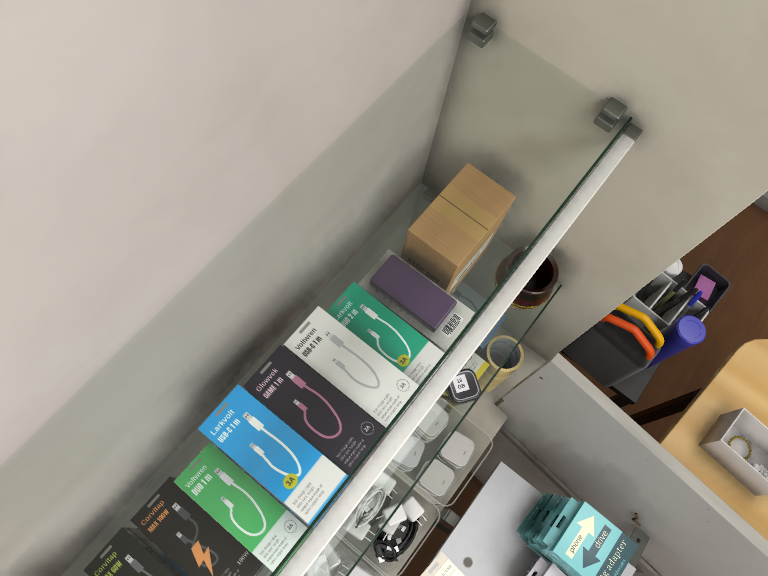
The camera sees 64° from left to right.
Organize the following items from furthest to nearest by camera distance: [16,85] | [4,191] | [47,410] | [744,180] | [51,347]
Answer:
[744,180]
[47,410]
[51,347]
[4,191]
[16,85]

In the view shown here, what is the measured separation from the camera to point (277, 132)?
0.561m

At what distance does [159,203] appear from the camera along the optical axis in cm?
47.7

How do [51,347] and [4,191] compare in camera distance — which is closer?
[4,191]

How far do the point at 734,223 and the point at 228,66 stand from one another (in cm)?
234.4

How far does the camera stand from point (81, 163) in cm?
37.9

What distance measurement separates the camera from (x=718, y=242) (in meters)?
2.269

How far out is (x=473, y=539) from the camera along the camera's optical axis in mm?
1143

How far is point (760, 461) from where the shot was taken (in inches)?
47.27

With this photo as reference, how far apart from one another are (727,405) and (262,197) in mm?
1069

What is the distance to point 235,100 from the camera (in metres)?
0.473

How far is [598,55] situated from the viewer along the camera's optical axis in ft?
2.290

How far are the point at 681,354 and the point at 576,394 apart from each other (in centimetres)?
129.4

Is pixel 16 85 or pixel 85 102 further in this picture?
pixel 85 102

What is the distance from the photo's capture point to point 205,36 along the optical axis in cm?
39.8

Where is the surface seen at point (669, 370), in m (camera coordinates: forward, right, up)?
(2.069, 0.954, -0.276)

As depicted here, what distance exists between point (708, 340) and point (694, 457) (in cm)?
106.9

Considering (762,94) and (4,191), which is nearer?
(4,191)

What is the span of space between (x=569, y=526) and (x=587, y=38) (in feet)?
2.467

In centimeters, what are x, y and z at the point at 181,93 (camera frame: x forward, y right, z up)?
(41.5, -13.6, 13.0)

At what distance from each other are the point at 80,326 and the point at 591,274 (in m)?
0.786

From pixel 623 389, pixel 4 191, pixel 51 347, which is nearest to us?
pixel 4 191

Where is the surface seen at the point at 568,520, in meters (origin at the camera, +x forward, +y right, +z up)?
(1.039, 0.310, -0.390)
